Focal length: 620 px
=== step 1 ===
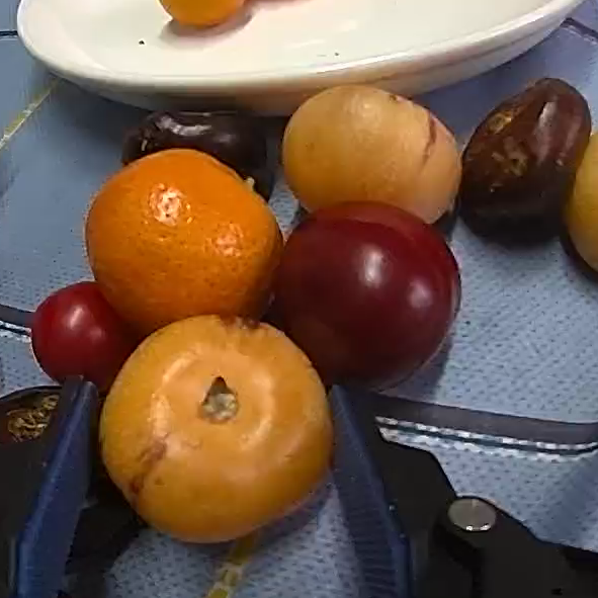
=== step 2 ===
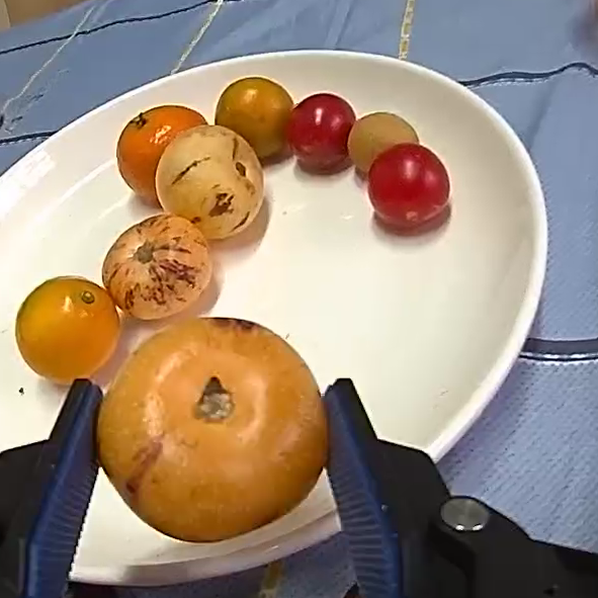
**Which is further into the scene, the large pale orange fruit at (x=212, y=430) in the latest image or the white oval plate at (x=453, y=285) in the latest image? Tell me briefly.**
the white oval plate

